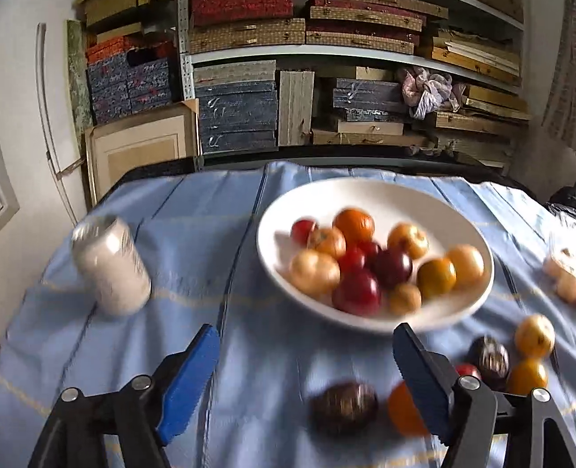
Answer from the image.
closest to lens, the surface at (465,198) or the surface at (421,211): surface at (421,211)
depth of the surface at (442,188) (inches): 17.8
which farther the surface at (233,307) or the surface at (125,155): surface at (125,155)
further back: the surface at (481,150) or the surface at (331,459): surface at (481,150)
